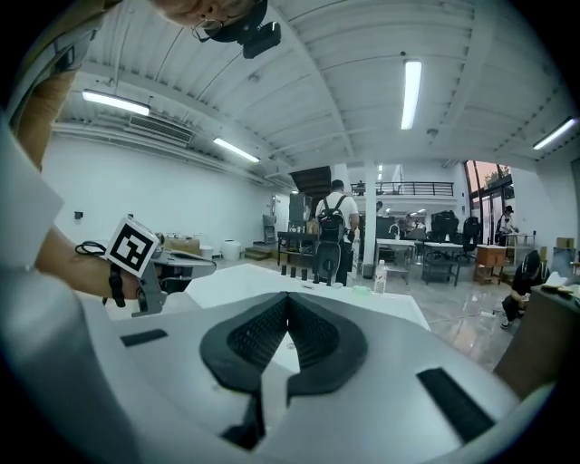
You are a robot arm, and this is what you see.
What's the z-distance of the surface at column 246, row 209 from the camera?
[1] 220 cm [2] 436 cm [3] 111 cm
[2]
distance the surface at column 261, row 119 and the surface at column 246, row 209
[1] 135 cm [2] 599 cm [3] 285 cm
[3]
How far are the surface at column 309, row 236 and the surface at column 325, row 157 from each other?
[1] 1221 cm [2] 667 cm [3] 365 cm [4] 199 cm
[4]
Not the pixel distance, the real one: how far is the surface at column 338, row 120 from the surface at column 180, row 154?
[1] 555 cm [2] 315 cm [3] 976 cm [4] 179 cm
[2]
